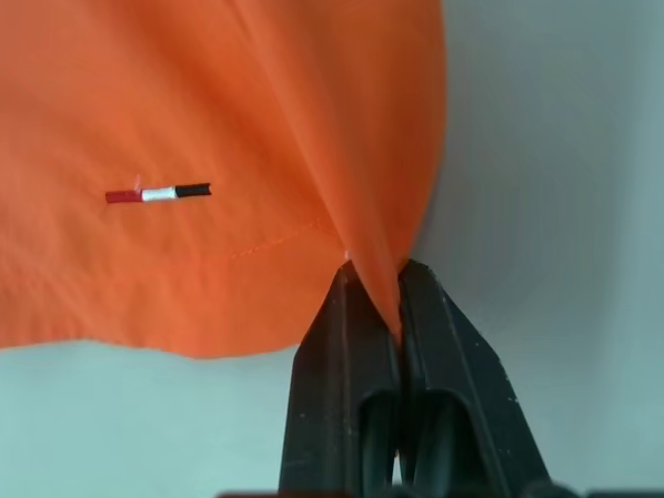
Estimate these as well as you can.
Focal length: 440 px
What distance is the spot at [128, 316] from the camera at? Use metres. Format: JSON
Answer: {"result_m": 0.141}
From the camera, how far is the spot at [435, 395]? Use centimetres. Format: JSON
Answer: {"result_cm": 6.2}
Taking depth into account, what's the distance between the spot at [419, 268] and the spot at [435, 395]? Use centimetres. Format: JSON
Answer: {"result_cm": 2.5}
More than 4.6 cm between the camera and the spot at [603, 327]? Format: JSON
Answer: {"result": true}
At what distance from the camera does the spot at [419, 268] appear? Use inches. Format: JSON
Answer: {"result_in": 3.2}
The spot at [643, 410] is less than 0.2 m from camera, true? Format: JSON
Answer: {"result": true}
